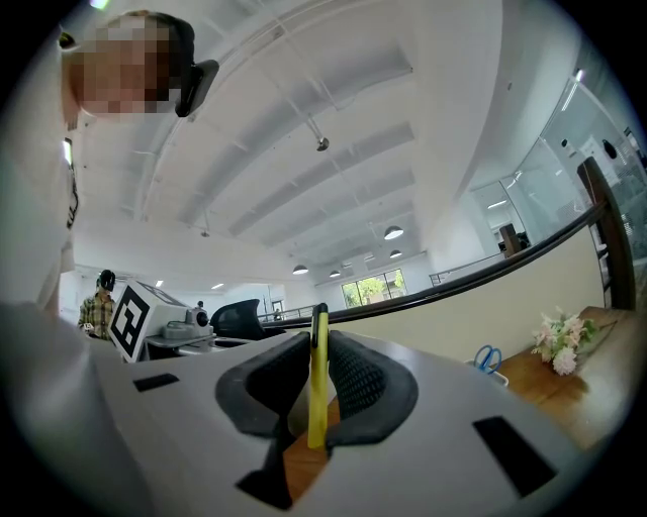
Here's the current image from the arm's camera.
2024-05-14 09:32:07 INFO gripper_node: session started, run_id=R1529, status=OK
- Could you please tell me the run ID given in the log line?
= The run ID in the log line is R1529.
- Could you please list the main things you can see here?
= Gripper, yellow and black object, flowers, blue-handled scissors, office chair, people, ceiling lamps, window.
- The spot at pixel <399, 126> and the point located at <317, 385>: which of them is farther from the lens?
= spot at pixel <399, 126>
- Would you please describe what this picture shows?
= A wide-angle view from a gripper holding a slim yellow and black object in a bright, white-ceilinged office, with flowers and blue-handled scissors on the right and people on the left.
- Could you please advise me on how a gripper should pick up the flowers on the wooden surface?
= Grip them gently by the stems so that the petals are not crushed.
